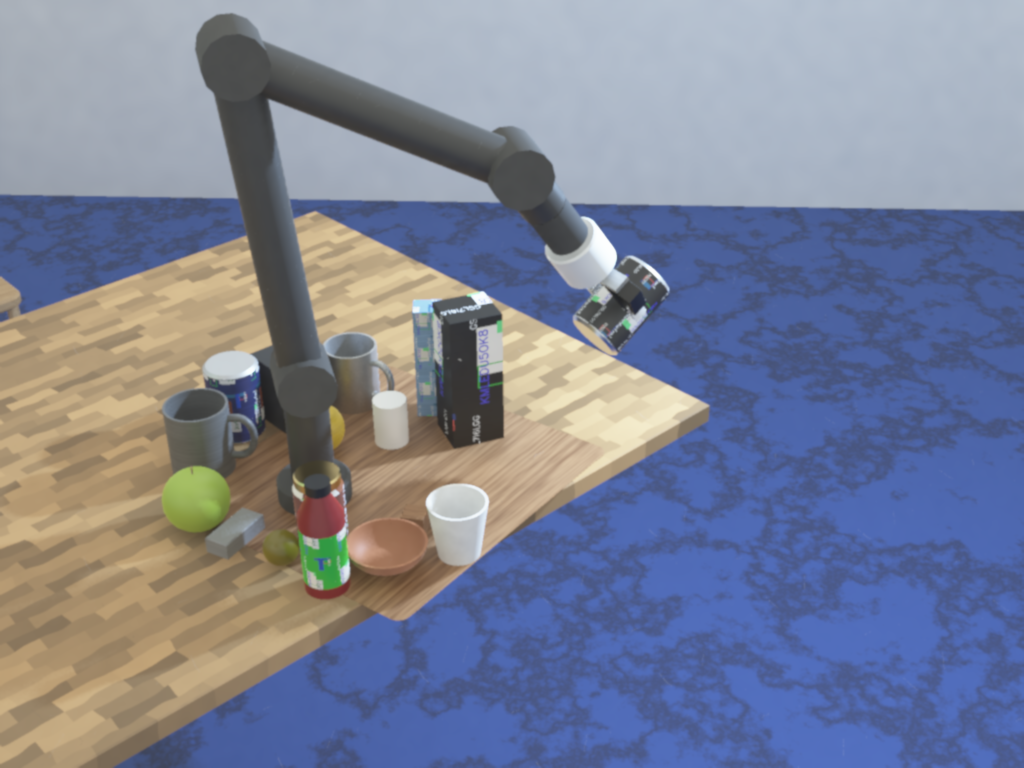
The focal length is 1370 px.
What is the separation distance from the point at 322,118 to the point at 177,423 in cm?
48.2

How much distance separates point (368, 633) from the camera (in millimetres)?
2917

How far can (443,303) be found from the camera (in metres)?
1.811

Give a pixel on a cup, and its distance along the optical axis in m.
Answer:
[458,522], 1.602 m

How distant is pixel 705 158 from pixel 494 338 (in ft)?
10.120

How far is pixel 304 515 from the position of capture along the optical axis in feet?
5.079

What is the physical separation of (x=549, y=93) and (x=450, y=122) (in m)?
3.203

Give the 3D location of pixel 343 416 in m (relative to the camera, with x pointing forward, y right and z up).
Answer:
(1.937, -0.238, -0.046)

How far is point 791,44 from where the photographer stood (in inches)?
177.06

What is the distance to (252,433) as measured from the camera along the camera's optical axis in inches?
70.46

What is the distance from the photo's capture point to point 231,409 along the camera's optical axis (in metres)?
1.845

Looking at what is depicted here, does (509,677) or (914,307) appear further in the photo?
(914,307)

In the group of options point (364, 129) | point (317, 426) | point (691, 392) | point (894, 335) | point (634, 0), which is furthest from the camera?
point (634, 0)

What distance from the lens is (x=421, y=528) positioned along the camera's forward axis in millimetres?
1665

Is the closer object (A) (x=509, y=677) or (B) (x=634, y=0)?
(A) (x=509, y=677)

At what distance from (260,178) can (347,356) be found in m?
0.505

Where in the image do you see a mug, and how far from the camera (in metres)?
(206, 434), 1.761 metres

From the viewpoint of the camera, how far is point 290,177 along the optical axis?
4.852 meters

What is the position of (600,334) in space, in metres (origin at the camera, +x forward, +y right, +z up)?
(1.709, 0.110, 0.062)
